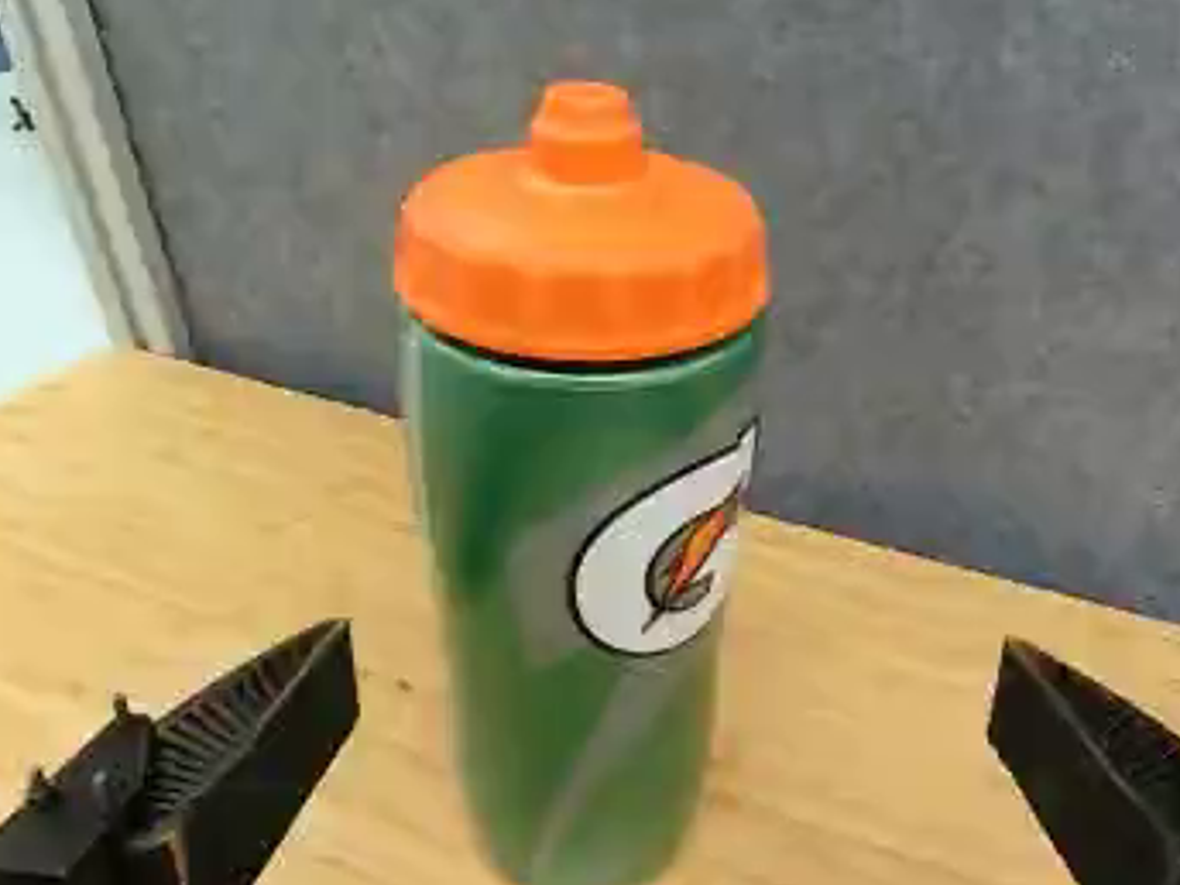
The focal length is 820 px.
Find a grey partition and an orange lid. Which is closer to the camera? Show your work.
Grey partition: at (1085, 118), depth ≈ 28.8 cm
Orange lid: at (581, 262), depth ≈ 13.3 cm
Depths: 13.3 < 28.8
Closer: orange lid
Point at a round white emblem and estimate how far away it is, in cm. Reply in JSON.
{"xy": [663, 540], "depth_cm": 16.4}
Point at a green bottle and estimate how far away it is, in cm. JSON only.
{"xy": [574, 516], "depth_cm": 15.5}
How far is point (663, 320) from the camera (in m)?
0.138
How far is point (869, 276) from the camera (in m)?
0.343
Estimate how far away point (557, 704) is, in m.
0.190
